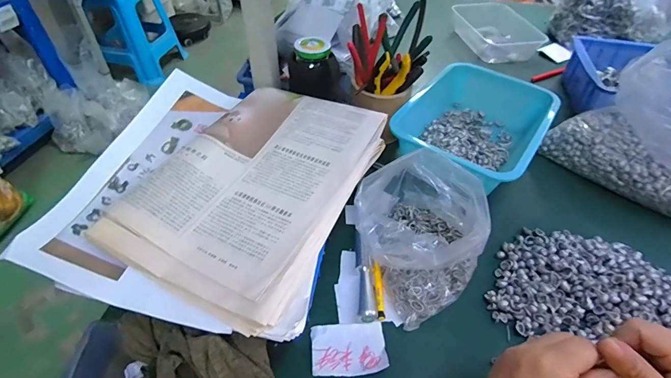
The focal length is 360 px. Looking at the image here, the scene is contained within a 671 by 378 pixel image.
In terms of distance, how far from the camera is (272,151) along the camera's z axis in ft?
1.381

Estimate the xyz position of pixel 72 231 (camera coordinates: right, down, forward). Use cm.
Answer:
(-24.6, 4.0, 33.9)

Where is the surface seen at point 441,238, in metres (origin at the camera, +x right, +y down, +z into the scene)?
(0.130, 0.060, 0.446)

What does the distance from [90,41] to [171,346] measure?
5.481ft

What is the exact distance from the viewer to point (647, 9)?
780 millimetres

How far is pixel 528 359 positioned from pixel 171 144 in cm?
41.3

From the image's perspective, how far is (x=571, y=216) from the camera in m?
0.521

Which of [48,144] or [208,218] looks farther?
[48,144]

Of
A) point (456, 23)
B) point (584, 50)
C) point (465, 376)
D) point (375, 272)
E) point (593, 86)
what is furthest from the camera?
point (456, 23)

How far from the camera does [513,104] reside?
0.622 m

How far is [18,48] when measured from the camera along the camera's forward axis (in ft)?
5.362

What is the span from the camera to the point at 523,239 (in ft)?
1.545

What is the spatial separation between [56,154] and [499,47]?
5.804 feet

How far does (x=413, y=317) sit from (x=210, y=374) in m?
0.211

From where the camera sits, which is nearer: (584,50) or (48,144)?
(584,50)

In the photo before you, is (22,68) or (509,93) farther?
(22,68)

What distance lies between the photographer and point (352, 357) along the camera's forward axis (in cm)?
36.9

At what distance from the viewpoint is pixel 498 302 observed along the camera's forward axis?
40.9 cm

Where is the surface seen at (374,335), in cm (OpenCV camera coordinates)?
(4.1, 15.5, 38.5)

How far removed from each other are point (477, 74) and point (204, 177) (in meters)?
0.500

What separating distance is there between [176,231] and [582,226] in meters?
0.526

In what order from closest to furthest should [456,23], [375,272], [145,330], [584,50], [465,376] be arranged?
[145,330], [465,376], [375,272], [584,50], [456,23]

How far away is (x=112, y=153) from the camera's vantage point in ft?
1.344
